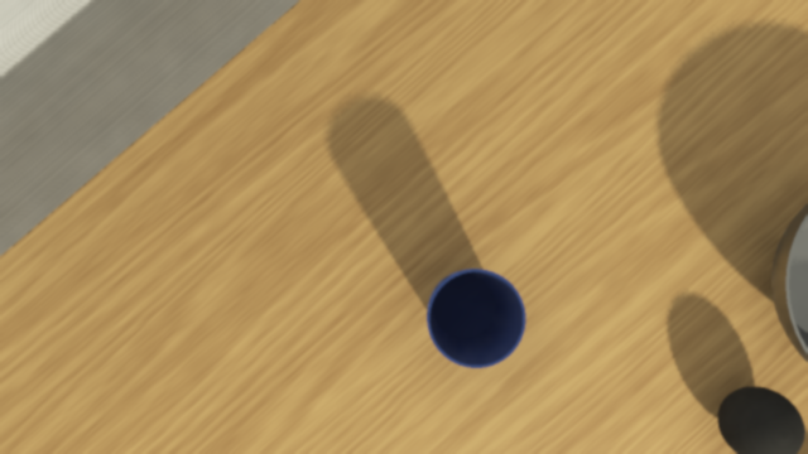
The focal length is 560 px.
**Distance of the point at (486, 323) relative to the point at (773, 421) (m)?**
0.163 m

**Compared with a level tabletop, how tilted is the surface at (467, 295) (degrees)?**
0°

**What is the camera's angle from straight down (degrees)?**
2°

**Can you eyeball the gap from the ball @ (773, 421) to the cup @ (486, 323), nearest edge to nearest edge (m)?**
0.137 m

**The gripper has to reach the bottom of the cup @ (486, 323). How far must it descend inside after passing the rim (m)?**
0.059 m

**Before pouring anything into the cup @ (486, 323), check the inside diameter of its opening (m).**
0.048 m

